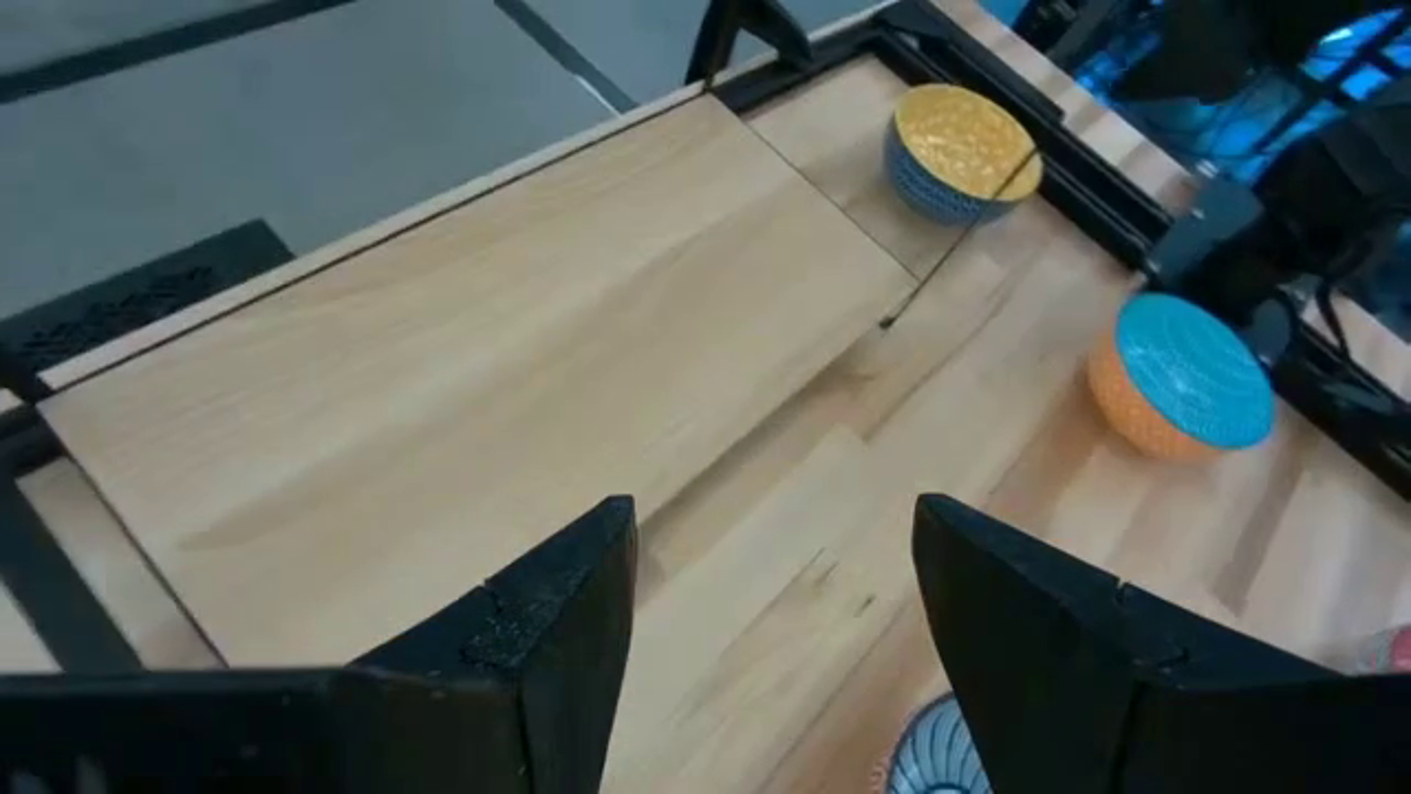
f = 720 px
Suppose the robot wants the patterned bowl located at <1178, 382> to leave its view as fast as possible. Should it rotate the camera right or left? left
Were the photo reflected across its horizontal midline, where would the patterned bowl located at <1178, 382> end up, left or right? right
